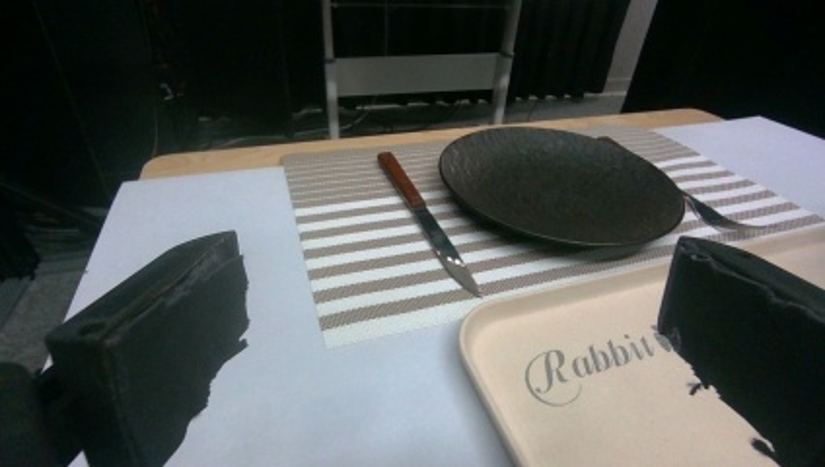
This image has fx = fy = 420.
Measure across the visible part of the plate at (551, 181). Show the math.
Physical size ~ 20.2 cm
Edge pixels: (441, 163), (683, 211)
Size in the image = sqrt((683 - 441)**2 + (211 - 163)**2) = 247 px
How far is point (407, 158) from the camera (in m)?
0.439
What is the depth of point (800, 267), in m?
0.316
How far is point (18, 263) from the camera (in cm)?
113.7
